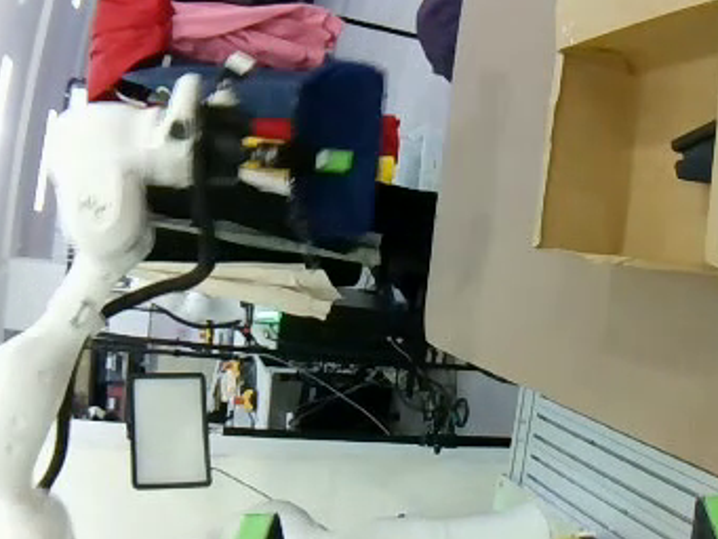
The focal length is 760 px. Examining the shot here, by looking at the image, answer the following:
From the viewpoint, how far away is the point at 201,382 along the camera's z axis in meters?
1.184

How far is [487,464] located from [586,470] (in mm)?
387

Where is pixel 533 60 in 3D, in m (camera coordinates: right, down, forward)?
(0.200, -0.248, 0.860)

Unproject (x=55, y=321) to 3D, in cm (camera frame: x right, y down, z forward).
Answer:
(-33.8, 5.4, 80.5)

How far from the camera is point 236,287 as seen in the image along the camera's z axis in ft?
6.701

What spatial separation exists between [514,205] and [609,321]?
237 millimetres

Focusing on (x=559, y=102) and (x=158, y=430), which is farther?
(x=158, y=430)

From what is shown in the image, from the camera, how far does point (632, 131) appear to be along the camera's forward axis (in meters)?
0.658

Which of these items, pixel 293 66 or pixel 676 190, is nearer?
pixel 676 190

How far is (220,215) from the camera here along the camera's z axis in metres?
1.963

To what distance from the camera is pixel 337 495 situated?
1197 mm

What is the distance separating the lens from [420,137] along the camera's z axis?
3568 millimetres

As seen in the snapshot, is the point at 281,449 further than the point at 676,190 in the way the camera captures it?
Yes

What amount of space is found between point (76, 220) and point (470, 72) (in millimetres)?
558

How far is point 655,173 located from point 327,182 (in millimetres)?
403

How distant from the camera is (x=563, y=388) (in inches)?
28.90

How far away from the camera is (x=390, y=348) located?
109.79 inches

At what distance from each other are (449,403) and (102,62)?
6.074 feet

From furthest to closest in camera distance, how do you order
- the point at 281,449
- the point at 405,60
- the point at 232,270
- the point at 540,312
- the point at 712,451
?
the point at 405,60, the point at 232,270, the point at 281,449, the point at 540,312, the point at 712,451

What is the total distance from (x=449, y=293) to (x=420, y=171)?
2.525 m

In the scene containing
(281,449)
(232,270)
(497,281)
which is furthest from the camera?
(232,270)

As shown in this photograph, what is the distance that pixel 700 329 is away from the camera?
0.551m

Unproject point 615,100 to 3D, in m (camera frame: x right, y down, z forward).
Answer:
(0.228, -0.155, 0.651)
